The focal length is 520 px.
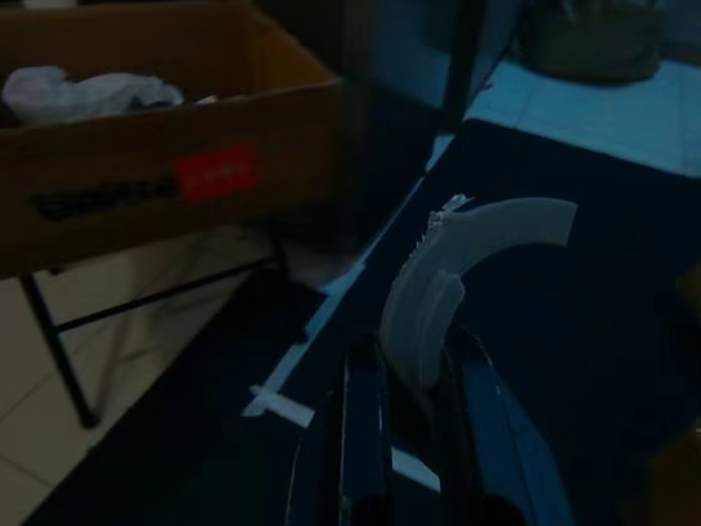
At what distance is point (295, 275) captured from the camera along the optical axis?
1.180m

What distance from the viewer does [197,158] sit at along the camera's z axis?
610mm

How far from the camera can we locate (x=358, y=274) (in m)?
1.192

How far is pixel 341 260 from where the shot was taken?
1193 millimetres

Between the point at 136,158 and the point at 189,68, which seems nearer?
the point at 136,158

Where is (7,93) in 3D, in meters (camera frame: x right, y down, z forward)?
(-0.427, -0.211, 0.668)

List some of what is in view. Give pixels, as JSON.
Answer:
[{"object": "curved white plastic scrap", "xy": [470, 261]}]

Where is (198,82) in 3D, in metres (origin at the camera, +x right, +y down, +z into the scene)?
(-0.247, -0.293, 0.864)

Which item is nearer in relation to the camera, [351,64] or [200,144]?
[200,144]

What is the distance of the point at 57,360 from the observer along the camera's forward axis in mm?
849

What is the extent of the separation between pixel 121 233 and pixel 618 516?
2.786 feet

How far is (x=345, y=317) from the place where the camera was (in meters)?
1.095

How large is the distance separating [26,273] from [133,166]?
0.182m

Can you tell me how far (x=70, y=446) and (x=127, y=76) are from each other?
60.0 cm

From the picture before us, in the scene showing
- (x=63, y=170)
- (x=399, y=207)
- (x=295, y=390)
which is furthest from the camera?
(x=399, y=207)

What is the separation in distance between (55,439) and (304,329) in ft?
1.514

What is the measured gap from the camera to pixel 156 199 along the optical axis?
0.623 m

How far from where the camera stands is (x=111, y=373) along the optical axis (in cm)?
97.6
